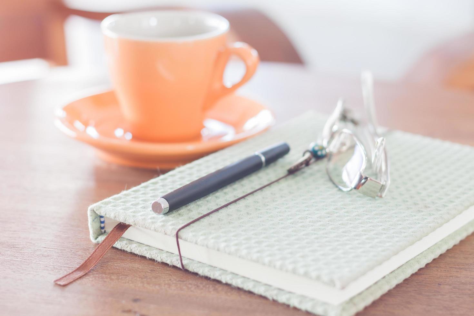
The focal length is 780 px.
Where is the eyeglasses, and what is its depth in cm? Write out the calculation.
Position in the image: (355, 148)
Endpoints: (361, 192), (362, 73)
Span in pixels = sqrt((362 - 361)^2 + (192 - 73)^2) = 119 px
Real span ≈ 7.3 cm
Distance = focal length * real span / span in pixels = 780 * 7.3 / 119 = 47.8 cm
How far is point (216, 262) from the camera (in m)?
0.389
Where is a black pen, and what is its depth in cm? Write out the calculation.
Position in the image: (218, 178)
Endpoints: (152, 210), (288, 146)
Span in pixels = sqrt((288 - 152)^2 + (210 - 146)^2) = 150 px
Real span ≈ 8.3 cm
Distance = focal length * real span / span in pixels = 780 * 8.3 / 150 = 43.2 cm
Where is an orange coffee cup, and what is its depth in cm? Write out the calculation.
Position in the image: (170, 70)
Endpoints: (116, 95), (244, 43)
Span in pixels = sqrt((244 - 116)^2 + (95 - 43)^2) = 138 px
Real span ≈ 9.1 cm
Distance = focal length * real span / span in pixels = 780 * 9.1 / 138 = 51.4 cm
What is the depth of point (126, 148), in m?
0.482
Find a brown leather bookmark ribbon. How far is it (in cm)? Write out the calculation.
Position in the image: (94, 255)
Endpoints: (59, 284), (127, 223)
Span in pixels = sqrt((127 - 59)^2 + (284 - 223)^2) = 91 px
Real span ≈ 4.7 cm
Distance = focal length * real span / span in pixels = 780 * 4.7 / 91 = 40.3 cm
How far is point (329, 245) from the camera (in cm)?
38.2
